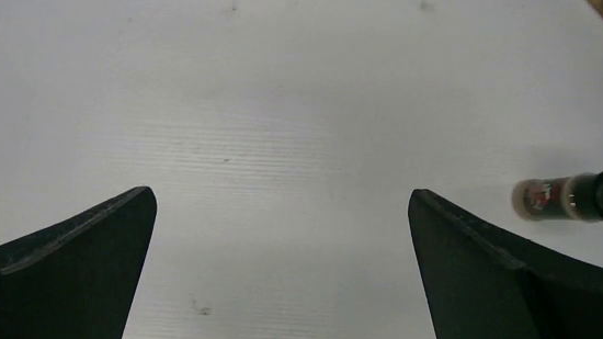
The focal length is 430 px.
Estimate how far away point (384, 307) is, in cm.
38.3
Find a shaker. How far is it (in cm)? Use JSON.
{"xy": [577, 195], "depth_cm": 33.2}
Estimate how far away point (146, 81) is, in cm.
39.1
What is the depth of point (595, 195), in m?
0.31
